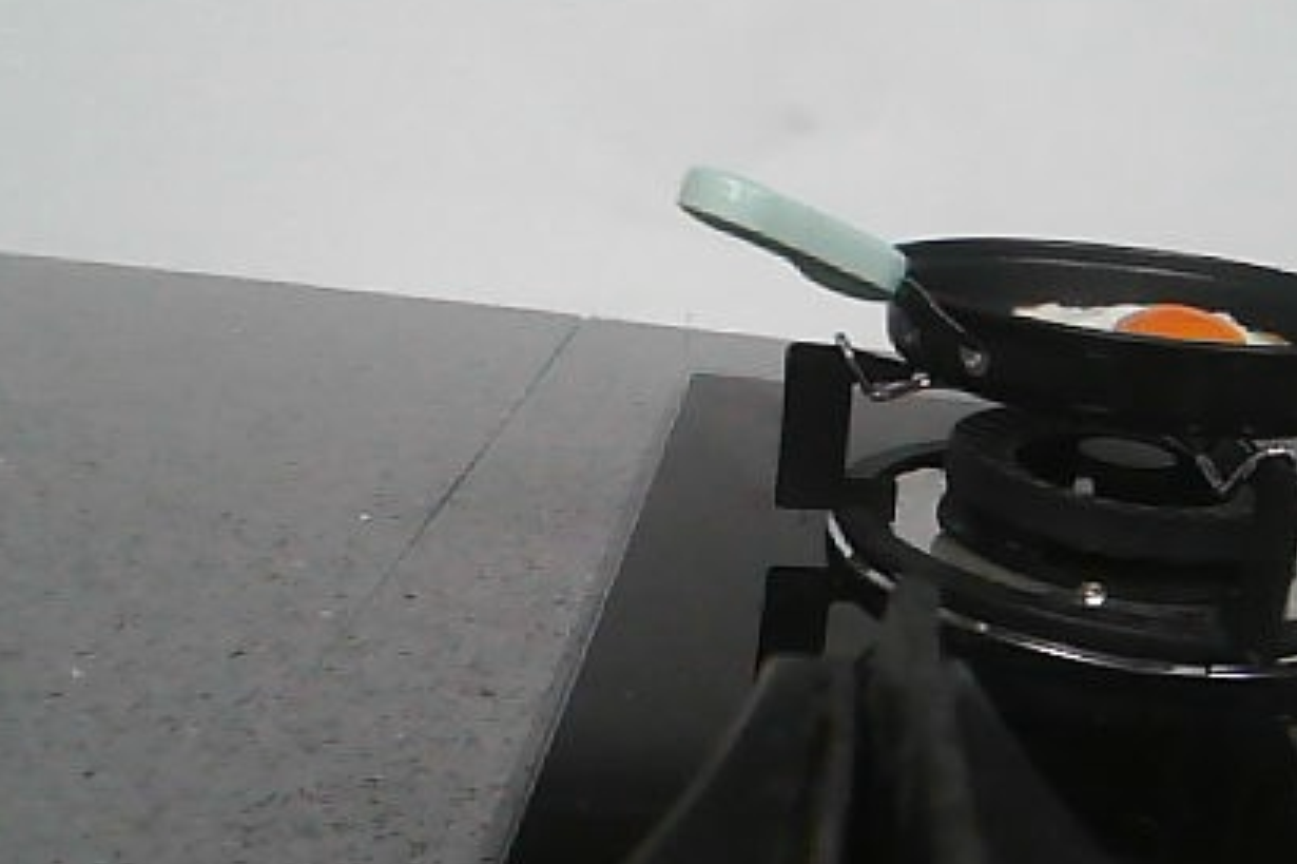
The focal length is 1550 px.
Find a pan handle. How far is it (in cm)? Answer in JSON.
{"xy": [833, 254], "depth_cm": 38.1}
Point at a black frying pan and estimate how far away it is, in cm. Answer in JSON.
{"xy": [1178, 390], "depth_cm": 39.2}
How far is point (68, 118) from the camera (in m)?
0.709
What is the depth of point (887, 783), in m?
0.113
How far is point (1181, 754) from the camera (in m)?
0.368
